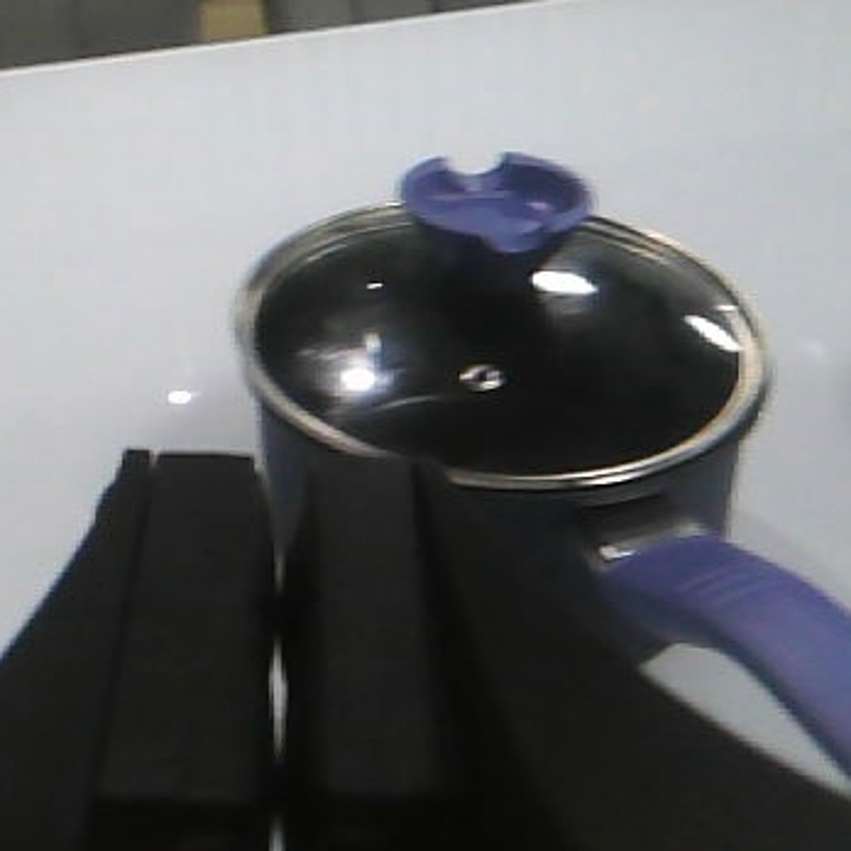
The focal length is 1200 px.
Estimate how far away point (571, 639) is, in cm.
8.0
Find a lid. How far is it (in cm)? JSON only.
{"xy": [590, 368], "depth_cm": 35.7}
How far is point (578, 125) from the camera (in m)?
0.762
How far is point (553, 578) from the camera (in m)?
0.338
